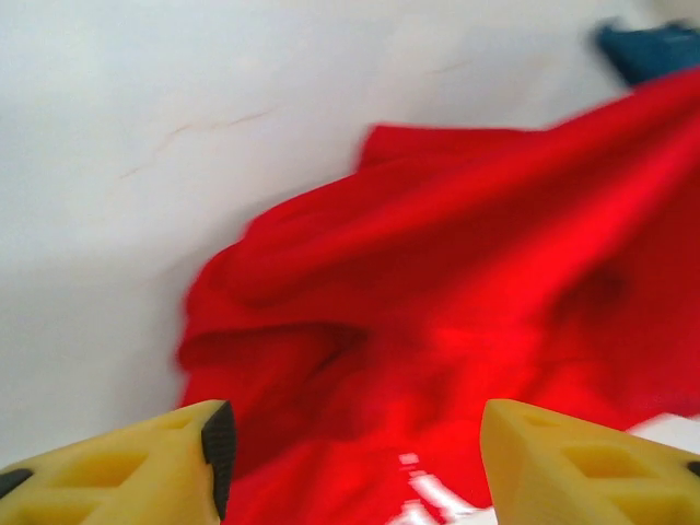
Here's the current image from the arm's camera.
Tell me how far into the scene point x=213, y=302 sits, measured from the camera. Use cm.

roughly 22.9 cm

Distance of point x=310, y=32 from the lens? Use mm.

roughly 379 mm

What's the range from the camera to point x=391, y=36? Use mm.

roughly 413 mm

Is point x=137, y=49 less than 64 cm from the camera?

yep

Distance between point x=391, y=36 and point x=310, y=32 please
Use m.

roughly 0.084 m

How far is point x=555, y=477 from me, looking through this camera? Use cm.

roughly 6.2 cm

